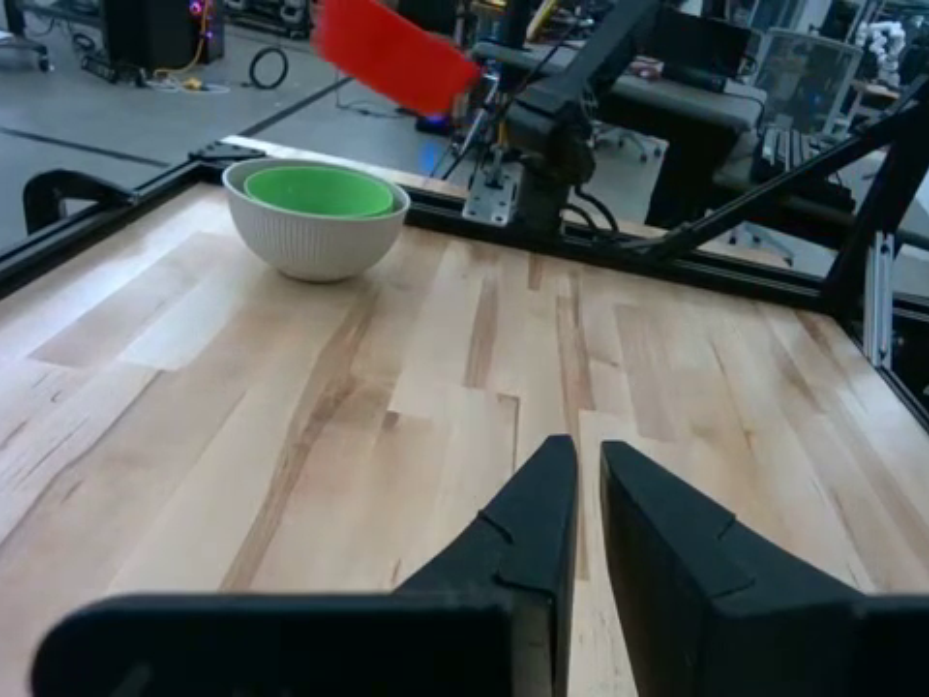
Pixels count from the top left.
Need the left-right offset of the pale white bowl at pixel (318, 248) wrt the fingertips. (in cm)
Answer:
Left: 17.7 cm.
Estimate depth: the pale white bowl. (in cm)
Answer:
48.5 cm.
